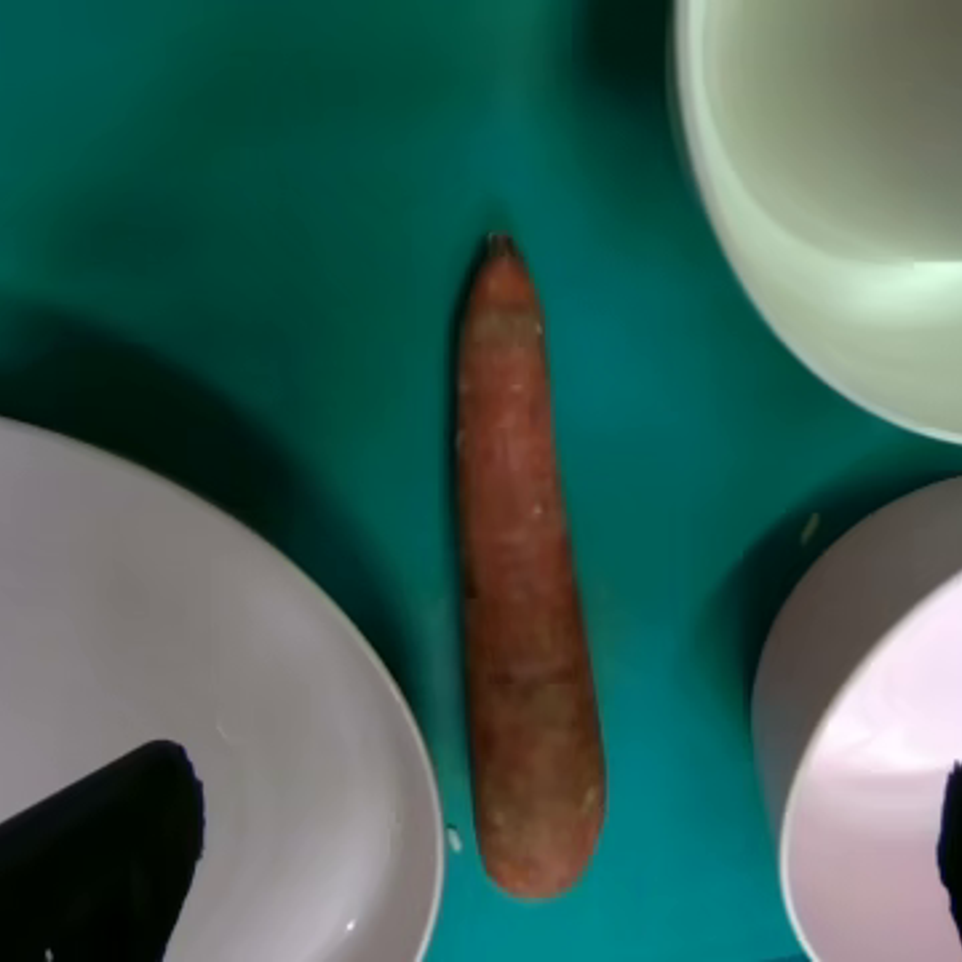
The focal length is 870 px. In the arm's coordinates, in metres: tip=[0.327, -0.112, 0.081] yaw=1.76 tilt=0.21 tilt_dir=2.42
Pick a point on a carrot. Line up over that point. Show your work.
Carrot: at (538, 776)
Spot straight below the gripper: (508, 554)
Error right in the image: about 0.005 m
Error up in the image: about -0.044 m
Image right, in the arm's axes = (cos(yaw), sin(yaw)) = (cos(1.76), sin(1.76)) = (-0.188, 0.982)
Image up, in the arm's axes = (-sin(yaw), cos(yaw)) = (-0.982, -0.188)
Move = error right * image right + error up * image up = 0.005 * (-0.188, 0.982) + (-0.044) * (-0.982, -0.188) = (0.042, 0.013) m
Goal = tip + move = (0.327, -0.112) + (0.042, 0.013) = (0.369, -0.099) m
Distance to move = sqrt(0.042^2 + 0.013^2) = 0.044 m
Lined up before moving (within 0.02 m)? 0.044 >= 0.02, so no
